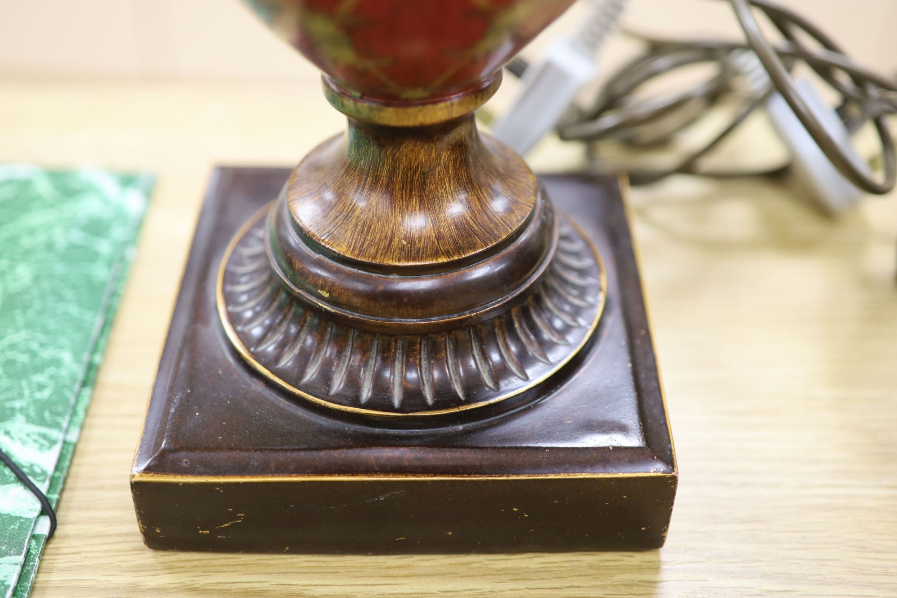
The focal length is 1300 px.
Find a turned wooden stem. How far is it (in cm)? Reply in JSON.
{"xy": [411, 194], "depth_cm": 32.2}
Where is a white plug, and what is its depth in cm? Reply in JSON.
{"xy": [801, 138], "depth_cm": 43.2}
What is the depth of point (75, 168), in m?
0.453
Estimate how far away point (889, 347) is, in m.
0.397
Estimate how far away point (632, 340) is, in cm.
34.9
